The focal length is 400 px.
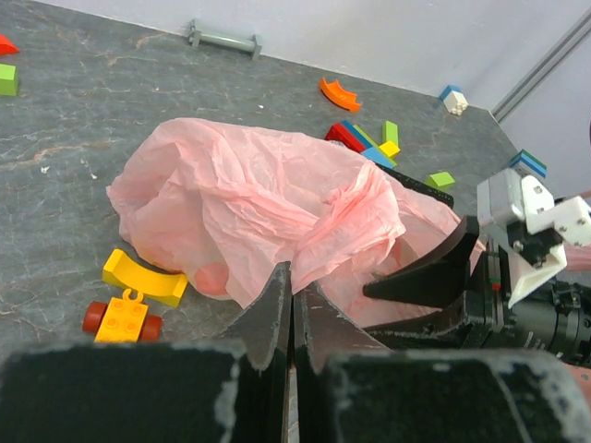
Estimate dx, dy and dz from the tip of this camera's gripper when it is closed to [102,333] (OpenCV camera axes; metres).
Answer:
(-0.157, 0.073, 0.178)

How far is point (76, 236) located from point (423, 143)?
0.613m

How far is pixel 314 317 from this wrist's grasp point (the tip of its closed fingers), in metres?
0.057

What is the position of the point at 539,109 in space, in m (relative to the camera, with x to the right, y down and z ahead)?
(0.568, -0.261, 0.918)

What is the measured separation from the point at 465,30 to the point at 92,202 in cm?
75.8

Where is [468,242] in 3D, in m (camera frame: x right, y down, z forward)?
(0.125, 0.015, 0.287)

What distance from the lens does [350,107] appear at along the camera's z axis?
723mm

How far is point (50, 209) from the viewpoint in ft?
1.325

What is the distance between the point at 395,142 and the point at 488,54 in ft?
1.182

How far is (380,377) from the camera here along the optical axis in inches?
1.24

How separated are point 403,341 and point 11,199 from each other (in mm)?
388

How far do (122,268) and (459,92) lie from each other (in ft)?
2.679

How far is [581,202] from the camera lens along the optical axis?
206 mm

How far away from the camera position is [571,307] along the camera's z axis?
25.8cm

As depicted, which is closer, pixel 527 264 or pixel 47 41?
pixel 527 264

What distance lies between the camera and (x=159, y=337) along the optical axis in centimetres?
37.0

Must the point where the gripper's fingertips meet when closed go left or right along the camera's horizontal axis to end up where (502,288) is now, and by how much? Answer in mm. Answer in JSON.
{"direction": "right", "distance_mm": 132}

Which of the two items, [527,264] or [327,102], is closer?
[527,264]

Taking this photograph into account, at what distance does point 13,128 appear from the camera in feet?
1.446

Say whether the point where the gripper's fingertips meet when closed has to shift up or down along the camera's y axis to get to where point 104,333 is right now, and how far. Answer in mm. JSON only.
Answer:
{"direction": "down", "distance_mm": 73}

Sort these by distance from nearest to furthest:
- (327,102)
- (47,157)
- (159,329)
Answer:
(159,329) < (47,157) < (327,102)

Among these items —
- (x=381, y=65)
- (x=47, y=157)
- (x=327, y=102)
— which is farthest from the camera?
(x=381, y=65)

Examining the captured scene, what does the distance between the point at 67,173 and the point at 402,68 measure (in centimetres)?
67.4

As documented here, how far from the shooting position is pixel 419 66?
84.1cm

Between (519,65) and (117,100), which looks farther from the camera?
(519,65)

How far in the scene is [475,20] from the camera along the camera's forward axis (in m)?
0.778

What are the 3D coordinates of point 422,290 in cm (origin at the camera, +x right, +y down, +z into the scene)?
(10.1, 5.5, 31.8)
